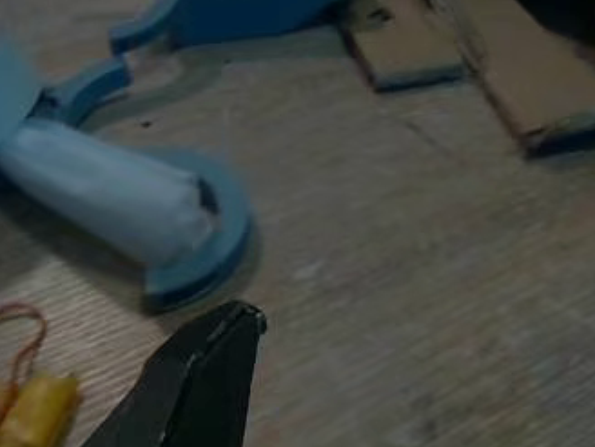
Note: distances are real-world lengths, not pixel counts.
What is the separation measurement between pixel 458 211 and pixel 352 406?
3.21 inches

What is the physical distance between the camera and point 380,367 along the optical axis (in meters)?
0.20

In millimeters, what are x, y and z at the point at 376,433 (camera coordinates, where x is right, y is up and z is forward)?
(20, -53, 184)

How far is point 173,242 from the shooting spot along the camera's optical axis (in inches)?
8.57

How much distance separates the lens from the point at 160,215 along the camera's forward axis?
216mm

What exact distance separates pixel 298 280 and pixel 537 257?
0.07m

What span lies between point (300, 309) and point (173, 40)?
156 mm

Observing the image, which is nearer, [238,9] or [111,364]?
[111,364]

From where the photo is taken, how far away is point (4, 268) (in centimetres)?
23.5

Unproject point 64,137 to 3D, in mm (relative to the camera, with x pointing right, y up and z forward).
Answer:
(-71, 26, 237)

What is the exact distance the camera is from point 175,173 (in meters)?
0.22

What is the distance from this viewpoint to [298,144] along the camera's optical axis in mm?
272

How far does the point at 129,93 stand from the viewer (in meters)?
0.30

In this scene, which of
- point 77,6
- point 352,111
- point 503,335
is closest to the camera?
point 503,335

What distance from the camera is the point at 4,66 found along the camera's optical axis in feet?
0.81

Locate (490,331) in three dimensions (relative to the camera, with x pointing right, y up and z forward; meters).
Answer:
(0.055, -0.031, 0.204)

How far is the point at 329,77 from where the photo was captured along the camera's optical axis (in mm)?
303

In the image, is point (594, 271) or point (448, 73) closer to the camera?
point (594, 271)

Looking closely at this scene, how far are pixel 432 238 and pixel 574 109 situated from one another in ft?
0.25

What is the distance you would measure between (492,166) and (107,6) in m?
0.20

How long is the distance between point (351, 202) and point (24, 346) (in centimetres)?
10.6

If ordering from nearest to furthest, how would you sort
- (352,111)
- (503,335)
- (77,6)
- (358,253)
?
1. (503,335)
2. (358,253)
3. (352,111)
4. (77,6)

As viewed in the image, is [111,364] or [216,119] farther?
[216,119]
